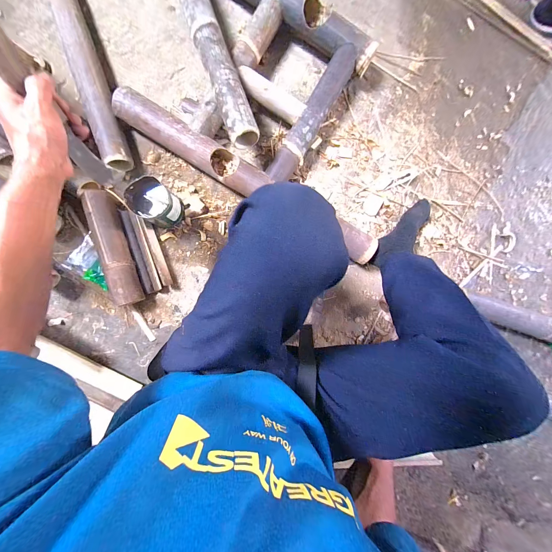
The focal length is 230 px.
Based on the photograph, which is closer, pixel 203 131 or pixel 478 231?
pixel 203 131

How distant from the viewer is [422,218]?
24.68 inches

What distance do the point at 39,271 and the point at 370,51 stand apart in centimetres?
83.8

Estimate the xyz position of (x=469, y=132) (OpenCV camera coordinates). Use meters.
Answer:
(0.585, -0.435, 0.701)

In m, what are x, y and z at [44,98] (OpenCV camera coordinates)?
(-0.285, -0.218, 0.286)

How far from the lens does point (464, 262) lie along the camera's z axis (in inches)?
27.51

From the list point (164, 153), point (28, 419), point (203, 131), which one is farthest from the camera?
point (164, 153)

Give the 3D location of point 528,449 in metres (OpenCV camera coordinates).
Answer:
(0.753, 0.517, 0.692)

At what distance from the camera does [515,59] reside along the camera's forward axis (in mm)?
699

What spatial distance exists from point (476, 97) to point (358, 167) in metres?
0.419

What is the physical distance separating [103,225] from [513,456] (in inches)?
52.45

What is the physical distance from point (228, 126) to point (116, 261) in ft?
1.414

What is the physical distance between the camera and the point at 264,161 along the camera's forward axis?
2.199ft

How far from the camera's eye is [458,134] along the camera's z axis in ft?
2.298

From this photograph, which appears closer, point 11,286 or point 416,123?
point 11,286

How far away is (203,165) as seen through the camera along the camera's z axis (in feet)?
2.004

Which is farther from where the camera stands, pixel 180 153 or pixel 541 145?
pixel 541 145

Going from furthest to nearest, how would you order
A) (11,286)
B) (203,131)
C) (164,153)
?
(164,153), (203,131), (11,286)

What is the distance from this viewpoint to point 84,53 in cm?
57.1

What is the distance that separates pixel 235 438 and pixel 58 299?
70.2 cm

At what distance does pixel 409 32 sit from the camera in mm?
683

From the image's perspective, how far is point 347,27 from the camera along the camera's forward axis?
580mm

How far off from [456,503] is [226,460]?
91.6 centimetres
